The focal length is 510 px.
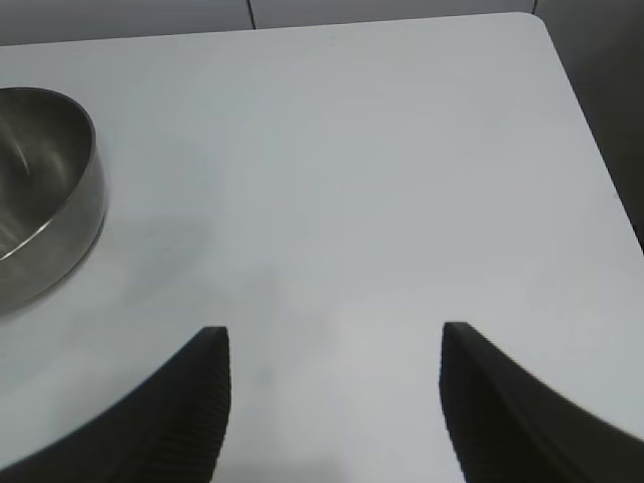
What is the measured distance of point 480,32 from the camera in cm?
55.3

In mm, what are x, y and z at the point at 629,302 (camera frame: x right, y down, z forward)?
(197, 47, 337)

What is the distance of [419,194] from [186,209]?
18.5 cm

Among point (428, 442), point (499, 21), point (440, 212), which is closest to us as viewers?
point (428, 442)

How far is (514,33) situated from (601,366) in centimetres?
37.5

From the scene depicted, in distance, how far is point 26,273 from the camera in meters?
0.324

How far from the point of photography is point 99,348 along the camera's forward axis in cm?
34.1

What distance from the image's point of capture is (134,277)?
374mm

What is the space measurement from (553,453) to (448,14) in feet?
2.043

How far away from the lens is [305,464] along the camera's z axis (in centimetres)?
28.7

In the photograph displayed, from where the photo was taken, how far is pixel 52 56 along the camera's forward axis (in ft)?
1.850

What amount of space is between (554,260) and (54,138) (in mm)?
393

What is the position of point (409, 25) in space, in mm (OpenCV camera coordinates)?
(92, -225, 570)

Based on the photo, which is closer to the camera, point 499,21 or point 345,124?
point 345,124

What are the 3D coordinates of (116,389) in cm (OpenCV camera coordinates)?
(-13.0, 9.9, 32.3)

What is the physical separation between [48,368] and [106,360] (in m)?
0.036

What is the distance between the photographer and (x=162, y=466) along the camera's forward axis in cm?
7.7

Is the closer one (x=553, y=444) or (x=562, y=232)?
(x=553, y=444)

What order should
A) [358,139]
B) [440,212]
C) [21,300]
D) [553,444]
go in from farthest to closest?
[358,139] → [440,212] → [21,300] → [553,444]

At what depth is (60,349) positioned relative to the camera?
0.342 meters

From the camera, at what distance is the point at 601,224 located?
0.379 m

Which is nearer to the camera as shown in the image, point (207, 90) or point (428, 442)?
point (428, 442)

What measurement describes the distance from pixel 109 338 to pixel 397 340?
19.0 cm
